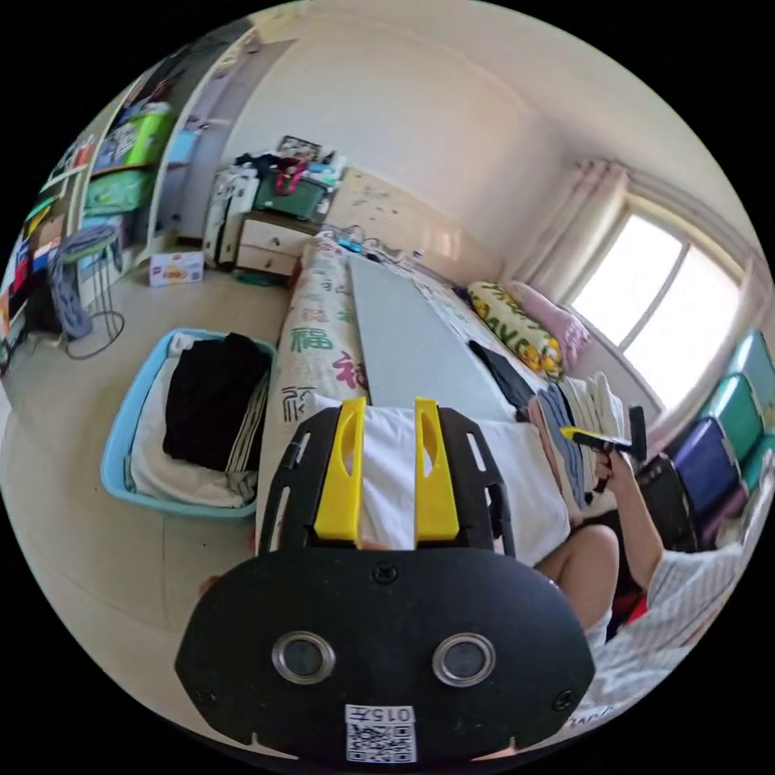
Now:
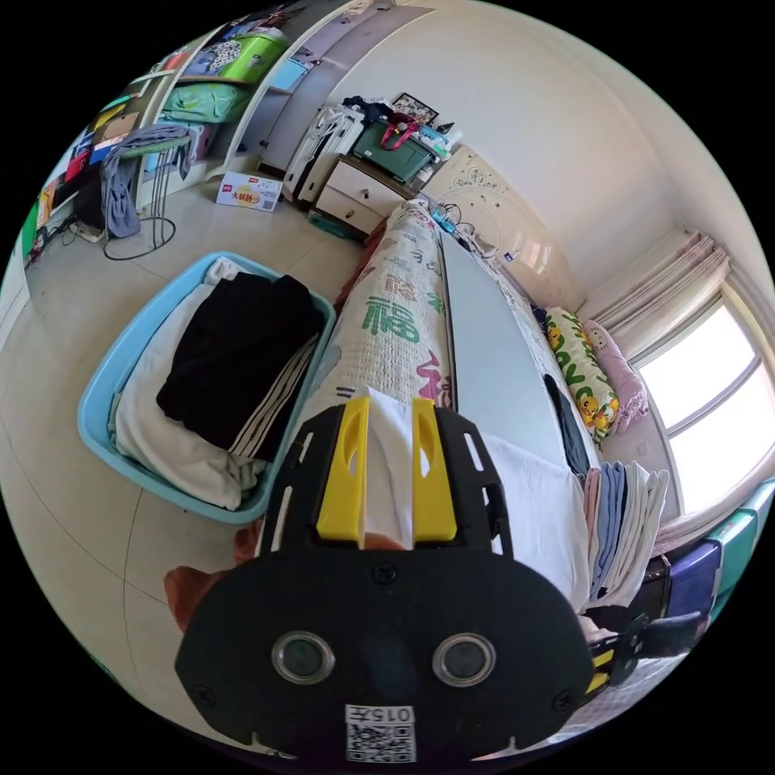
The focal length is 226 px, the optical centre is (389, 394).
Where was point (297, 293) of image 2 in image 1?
[244, 344]
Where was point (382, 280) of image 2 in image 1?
[300, 314]
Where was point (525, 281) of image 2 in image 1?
[443, 269]
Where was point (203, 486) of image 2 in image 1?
[213, 498]
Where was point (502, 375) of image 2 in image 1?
[412, 351]
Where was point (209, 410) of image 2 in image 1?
[203, 444]
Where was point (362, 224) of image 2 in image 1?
[281, 268]
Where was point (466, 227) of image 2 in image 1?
[371, 241]
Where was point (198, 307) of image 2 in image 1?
[172, 377]
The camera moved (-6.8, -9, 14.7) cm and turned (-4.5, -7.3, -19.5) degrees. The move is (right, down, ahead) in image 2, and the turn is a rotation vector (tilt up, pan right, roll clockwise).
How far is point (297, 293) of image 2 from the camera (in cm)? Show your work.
Match in image 1: (244, 344)
Lens distortion: too large to triangulate
Depth ~ 51.9 cm
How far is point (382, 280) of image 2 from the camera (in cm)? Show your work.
Match in image 1: (300, 314)
Lens distortion: too large to triangulate
Depth ~ 45.8 cm
